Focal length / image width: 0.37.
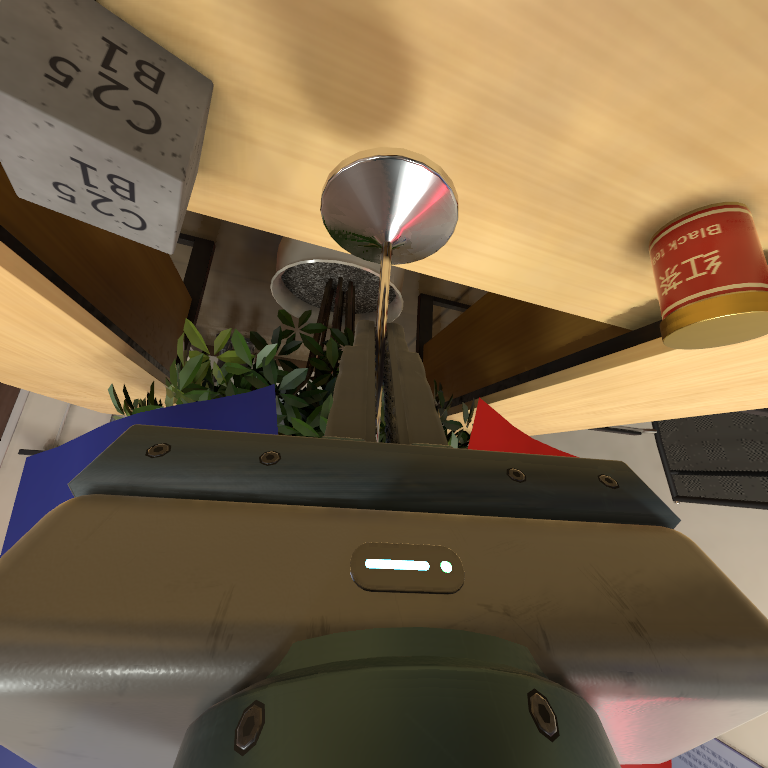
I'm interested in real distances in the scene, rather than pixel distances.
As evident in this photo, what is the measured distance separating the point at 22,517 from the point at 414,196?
9.93 inches

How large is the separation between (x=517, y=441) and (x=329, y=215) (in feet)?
0.602

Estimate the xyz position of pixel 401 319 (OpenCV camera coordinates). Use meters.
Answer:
(0.111, -0.410, 1.993)

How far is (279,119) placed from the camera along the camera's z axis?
0.264 m

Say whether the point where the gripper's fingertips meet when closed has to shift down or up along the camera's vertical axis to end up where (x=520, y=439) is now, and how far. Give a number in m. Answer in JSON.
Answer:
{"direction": "down", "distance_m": 0.063}

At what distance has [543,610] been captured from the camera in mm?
49

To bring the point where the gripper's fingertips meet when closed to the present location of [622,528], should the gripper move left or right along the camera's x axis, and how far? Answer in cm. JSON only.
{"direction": "right", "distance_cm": 5.4}

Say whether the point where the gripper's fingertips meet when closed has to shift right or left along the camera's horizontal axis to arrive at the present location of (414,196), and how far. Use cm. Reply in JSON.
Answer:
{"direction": "right", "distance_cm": 2.1}

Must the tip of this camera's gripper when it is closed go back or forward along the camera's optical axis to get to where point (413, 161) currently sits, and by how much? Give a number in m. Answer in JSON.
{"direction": "back", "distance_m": 0.041}

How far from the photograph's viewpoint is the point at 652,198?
1.023ft

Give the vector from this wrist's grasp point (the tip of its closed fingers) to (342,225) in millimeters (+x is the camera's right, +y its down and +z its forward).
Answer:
(-23, -74, -1)

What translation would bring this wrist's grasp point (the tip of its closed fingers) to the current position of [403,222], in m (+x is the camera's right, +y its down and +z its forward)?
(0.016, -0.069, -0.014)

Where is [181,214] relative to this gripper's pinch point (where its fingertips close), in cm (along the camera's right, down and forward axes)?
(-16.5, -11.2, 5.5)

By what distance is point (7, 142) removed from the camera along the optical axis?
193mm

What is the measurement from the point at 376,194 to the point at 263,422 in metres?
0.143

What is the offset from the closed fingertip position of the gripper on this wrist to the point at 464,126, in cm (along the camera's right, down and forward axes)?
(7.0, -18.4, 5.3)

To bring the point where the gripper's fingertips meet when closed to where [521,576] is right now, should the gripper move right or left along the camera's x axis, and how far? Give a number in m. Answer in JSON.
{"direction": "right", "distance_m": 0.027}

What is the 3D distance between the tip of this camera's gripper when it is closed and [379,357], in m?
0.032

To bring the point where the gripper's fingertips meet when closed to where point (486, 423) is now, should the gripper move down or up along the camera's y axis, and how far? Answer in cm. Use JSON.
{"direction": "down", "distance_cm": 5.2}

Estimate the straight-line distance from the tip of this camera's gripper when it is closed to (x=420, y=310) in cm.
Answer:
151.0
